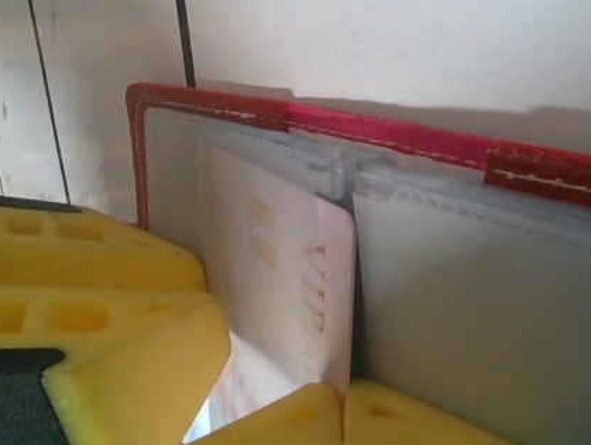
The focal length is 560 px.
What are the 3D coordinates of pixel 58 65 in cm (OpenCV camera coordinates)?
(-7.7, -5.1, 18.5)

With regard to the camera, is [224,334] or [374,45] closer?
[374,45]

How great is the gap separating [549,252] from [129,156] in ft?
0.413

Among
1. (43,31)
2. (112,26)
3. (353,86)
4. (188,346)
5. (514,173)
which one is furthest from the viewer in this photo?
(43,31)

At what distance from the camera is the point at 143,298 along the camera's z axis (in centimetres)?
10.7

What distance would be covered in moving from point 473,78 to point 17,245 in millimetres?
94

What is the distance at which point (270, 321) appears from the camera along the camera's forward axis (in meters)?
0.106

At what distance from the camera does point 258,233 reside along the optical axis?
10.3 centimetres

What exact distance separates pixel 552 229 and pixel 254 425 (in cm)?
4.6

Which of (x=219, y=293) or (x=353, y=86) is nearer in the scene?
(x=353, y=86)

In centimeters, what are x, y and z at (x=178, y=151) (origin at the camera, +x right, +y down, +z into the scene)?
(-2.6, -1.6, 12.8)

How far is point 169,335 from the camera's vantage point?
0.332ft

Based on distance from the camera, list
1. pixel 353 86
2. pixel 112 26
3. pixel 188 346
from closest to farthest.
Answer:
pixel 353 86 < pixel 188 346 < pixel 112 26

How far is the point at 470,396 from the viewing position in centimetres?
7.3

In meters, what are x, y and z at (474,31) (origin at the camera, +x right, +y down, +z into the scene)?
(0.023, -0.024, 0.068)

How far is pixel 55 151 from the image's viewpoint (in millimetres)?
208

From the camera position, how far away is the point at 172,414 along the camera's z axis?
0.105 m

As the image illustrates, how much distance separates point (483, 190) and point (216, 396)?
96mm

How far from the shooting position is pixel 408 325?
79 millimetres

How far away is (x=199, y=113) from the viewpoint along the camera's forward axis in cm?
12.0

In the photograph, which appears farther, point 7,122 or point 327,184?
point 7,122

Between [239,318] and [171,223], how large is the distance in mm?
35

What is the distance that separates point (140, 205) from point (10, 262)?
44mm
